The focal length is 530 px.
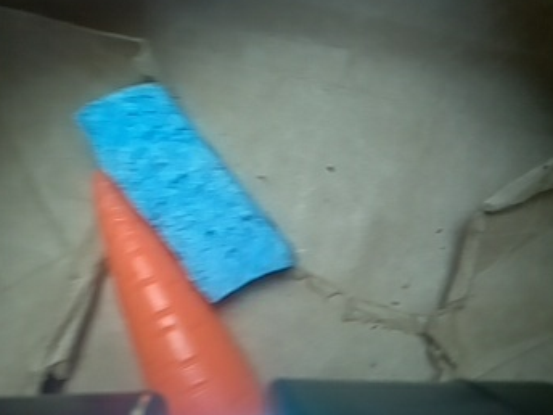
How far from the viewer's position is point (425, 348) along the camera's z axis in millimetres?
161

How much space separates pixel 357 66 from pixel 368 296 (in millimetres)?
71

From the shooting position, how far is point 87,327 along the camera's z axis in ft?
0.52

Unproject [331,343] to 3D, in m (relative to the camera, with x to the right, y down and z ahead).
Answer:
(0.017, 0.041, 0.161)

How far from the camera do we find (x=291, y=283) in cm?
16.4

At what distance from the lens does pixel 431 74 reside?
0.17m

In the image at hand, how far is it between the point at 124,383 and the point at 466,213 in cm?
11.5

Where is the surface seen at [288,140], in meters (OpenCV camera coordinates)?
(0.004, -0.021, 0.170)

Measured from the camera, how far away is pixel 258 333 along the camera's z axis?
0.16 metres

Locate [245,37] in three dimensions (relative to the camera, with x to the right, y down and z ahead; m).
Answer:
(-0.010, -0.055, 0.174)

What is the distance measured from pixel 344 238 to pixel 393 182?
0.074 feet

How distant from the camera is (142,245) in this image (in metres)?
0.14

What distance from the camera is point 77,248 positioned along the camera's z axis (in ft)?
0.53

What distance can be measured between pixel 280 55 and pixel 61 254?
0.10 m

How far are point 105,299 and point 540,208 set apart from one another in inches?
5.14

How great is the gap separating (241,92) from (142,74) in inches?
1.28

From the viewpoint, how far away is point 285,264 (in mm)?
149

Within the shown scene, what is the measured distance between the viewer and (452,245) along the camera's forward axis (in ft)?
0.54
